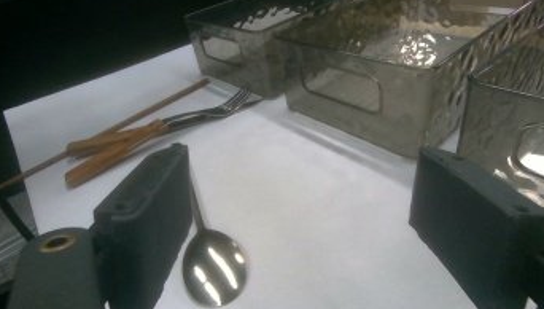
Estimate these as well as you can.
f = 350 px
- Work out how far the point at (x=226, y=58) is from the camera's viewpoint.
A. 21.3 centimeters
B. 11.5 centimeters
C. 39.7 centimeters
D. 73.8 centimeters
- C
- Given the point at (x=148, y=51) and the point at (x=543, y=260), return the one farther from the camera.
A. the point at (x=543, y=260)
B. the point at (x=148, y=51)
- B
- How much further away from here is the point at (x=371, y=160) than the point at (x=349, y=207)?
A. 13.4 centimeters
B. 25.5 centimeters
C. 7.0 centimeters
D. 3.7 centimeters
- D
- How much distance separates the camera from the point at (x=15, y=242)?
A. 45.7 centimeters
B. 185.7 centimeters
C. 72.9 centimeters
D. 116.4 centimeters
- D
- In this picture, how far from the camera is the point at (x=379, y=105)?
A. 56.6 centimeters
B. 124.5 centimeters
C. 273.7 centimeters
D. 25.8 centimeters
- D
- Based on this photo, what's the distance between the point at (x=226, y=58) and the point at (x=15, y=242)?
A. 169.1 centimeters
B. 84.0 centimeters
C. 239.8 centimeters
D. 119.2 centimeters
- D
